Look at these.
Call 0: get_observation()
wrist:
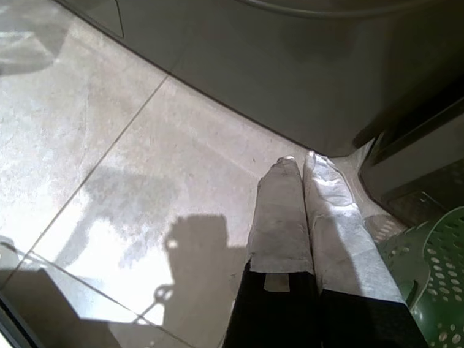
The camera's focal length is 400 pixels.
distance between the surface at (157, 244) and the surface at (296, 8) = 43 cm
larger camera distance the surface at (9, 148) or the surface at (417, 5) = The surface at (9, 148)
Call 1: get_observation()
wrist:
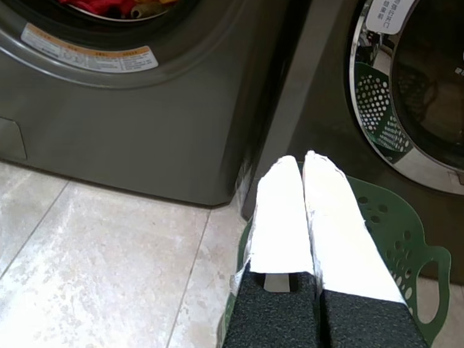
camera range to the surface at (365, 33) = 57 cm
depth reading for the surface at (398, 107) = 63 cm
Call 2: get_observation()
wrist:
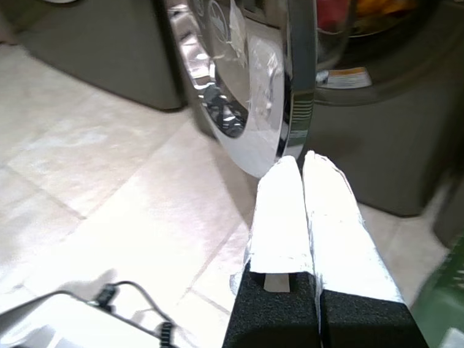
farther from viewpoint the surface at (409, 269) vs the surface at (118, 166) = The surface at (118, 166)
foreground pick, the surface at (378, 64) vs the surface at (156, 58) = The surface at (378, 64)
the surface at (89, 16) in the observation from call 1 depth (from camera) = 79 cm
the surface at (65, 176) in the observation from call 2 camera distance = 114 cm
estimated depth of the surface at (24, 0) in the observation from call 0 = 77 cm
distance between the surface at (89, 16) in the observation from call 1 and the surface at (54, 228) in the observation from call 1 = 44 cm
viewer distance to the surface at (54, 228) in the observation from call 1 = 87 cm
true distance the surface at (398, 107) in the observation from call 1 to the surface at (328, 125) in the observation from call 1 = 12 cm
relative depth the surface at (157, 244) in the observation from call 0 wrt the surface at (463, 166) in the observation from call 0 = 16 cm
